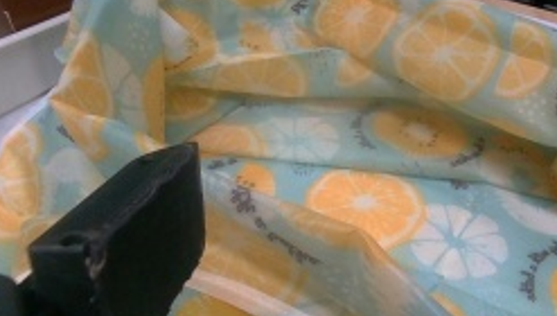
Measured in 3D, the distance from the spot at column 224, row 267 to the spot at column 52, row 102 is 0.07 m.
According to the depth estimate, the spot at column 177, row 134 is 0.24 m from the camera.
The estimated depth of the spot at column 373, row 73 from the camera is 0.24 m.
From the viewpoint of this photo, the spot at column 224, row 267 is 0.16 m away.
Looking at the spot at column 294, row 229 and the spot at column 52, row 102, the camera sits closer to the spot at column 294, row 229.
